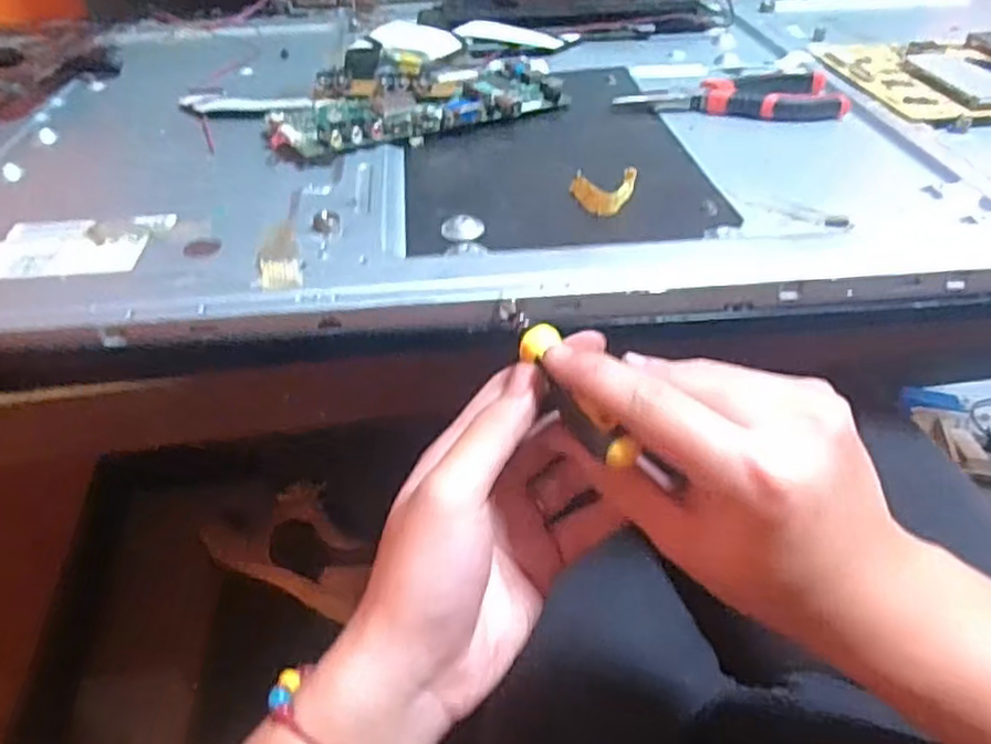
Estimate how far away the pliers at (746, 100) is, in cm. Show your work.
Edge pixels: (613, 99), (850, 100)
Actual span parallel to the image plane ≈ 17.0 cm
Span in pixels = √((850 − 613)² + (100 − 99)²) = 237 px
Focal length ≈ 750 px
Depth = focal length × actual span / span in pixels = 750 × 17.0 / 237 = 53.8 cm
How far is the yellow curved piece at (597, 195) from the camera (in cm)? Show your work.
Edge pixels: (569, 190), (634, 190)
Actual span parallel to the image plane ≈ 3.7 cm
Span in pixels = 634 − 569 = 65 px
Depth = focal length × actual span / span in pixels = 750 × 3.7 / 65 = 42.7 cm
